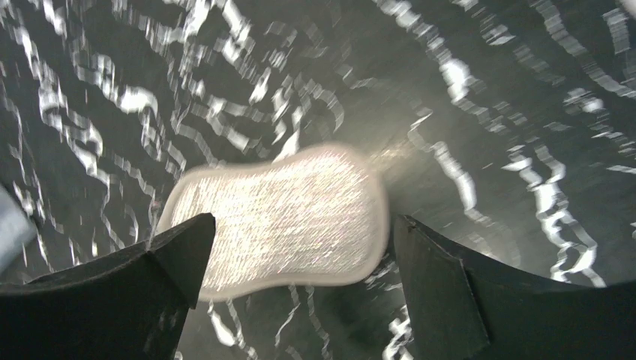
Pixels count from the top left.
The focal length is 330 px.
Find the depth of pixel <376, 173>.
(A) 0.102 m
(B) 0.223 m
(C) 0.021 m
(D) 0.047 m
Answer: B
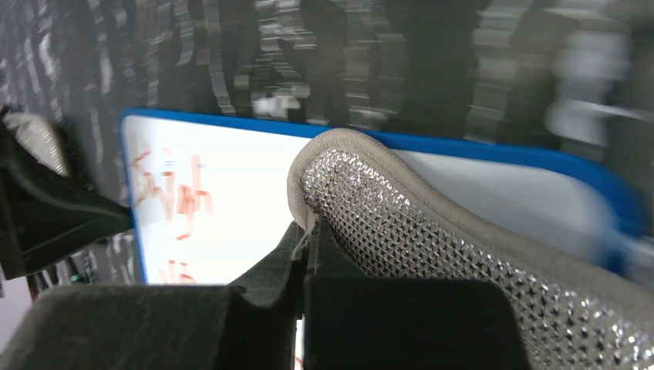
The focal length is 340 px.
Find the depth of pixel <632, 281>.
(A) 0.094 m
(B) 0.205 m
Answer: A
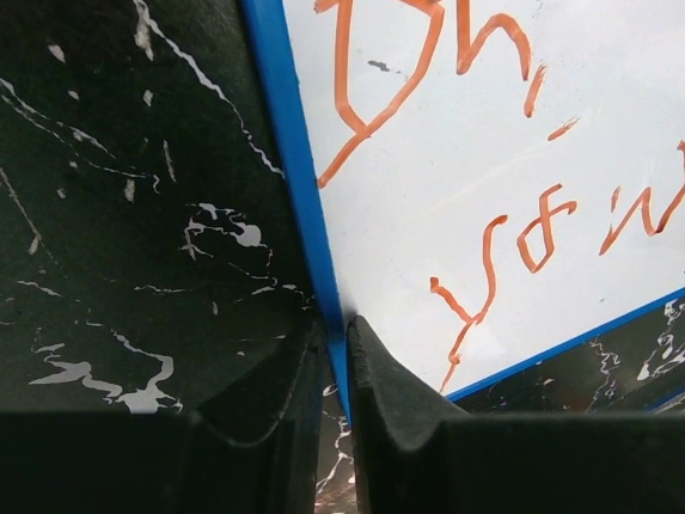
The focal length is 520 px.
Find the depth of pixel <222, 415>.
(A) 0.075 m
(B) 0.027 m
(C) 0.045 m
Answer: A
